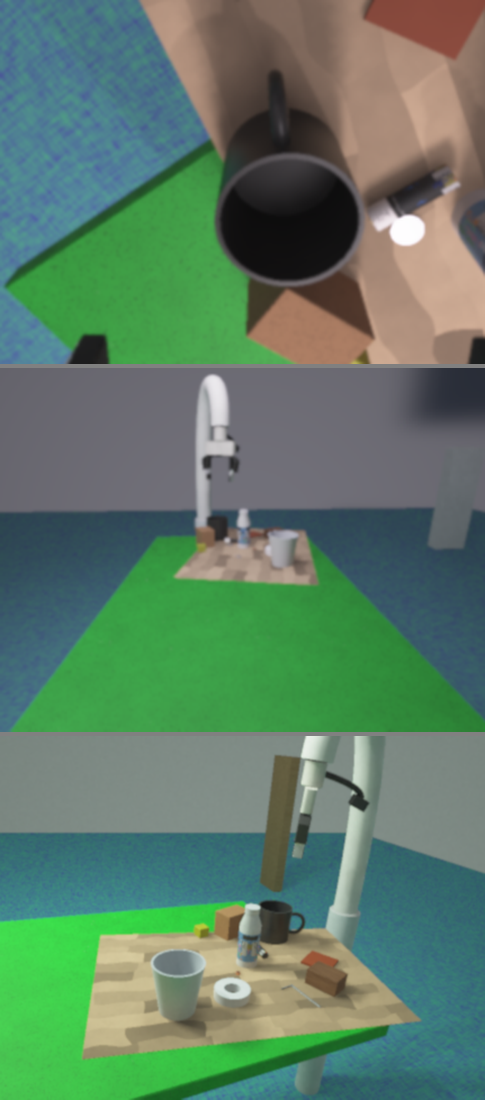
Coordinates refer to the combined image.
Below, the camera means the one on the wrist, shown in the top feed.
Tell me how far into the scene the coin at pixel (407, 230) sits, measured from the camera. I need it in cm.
37.6 cm

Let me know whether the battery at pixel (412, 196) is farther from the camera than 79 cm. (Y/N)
N

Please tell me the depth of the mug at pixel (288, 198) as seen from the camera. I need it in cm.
36.6 cm

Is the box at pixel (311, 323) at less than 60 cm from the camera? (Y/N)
Y

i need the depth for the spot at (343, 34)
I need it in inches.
12.5 in

